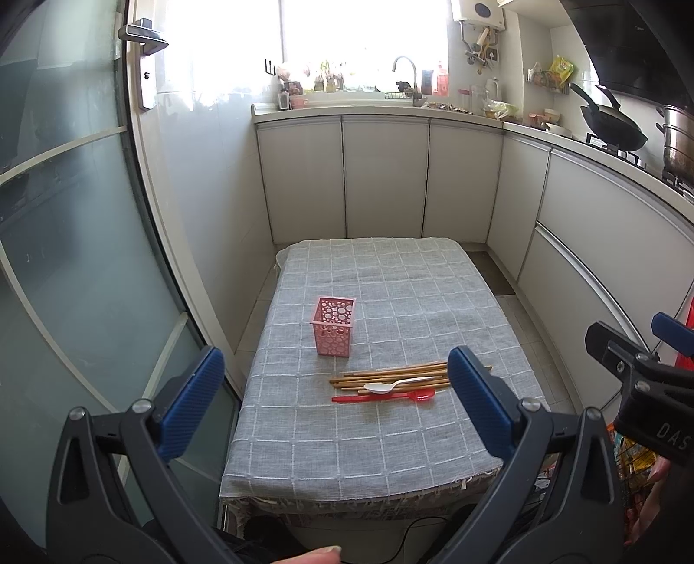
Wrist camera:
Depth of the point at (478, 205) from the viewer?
Close to 118.9cm.

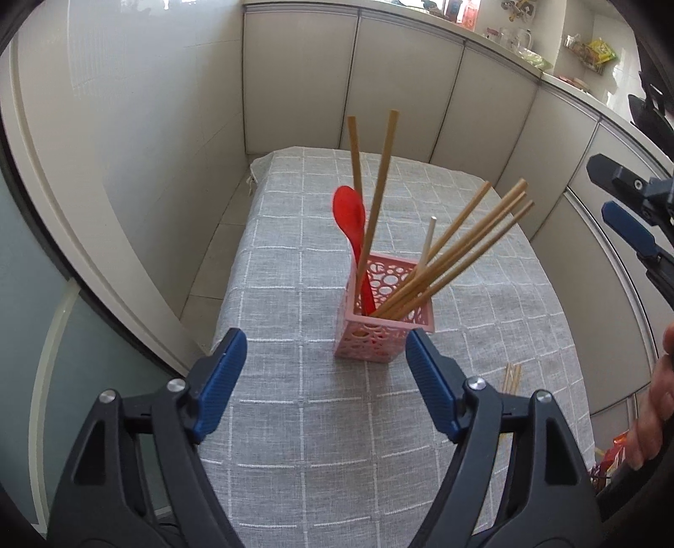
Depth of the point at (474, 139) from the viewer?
Close to 85.8cm.

